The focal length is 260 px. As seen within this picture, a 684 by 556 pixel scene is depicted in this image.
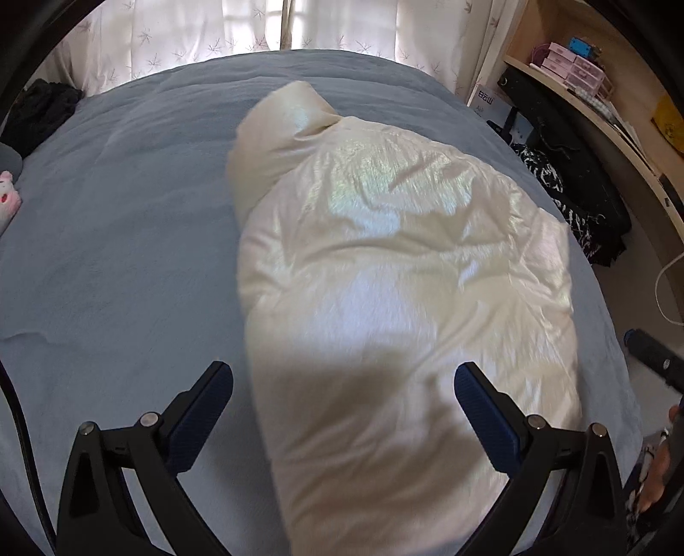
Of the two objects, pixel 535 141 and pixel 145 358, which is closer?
pixel 145 358

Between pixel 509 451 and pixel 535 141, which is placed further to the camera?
pixel 535 141

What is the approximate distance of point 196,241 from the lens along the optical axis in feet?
0.76

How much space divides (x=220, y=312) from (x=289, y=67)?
2.226 ft

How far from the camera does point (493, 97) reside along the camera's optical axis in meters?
0.79

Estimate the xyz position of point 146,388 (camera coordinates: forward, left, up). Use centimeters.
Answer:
(16.0, 15.8, -8.0)

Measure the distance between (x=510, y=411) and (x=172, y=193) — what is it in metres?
0.35

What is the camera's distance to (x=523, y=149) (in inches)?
27.49

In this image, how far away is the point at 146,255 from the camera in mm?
213

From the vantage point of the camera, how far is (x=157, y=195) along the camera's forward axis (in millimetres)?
249

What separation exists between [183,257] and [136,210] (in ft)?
0.36

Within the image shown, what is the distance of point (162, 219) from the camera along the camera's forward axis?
23.5 cm

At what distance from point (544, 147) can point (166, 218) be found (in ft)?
3.70

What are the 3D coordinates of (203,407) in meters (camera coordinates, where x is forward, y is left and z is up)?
(0.077, 0.049, -0.042)

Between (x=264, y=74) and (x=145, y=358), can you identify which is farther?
(x=264, y=74)

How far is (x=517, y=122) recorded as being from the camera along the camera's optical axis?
0.72 m

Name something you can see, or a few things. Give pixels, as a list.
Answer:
- blue bed [120, 223]
- shiny cream padded jacket [385, 265]

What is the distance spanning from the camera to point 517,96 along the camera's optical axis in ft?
2.16
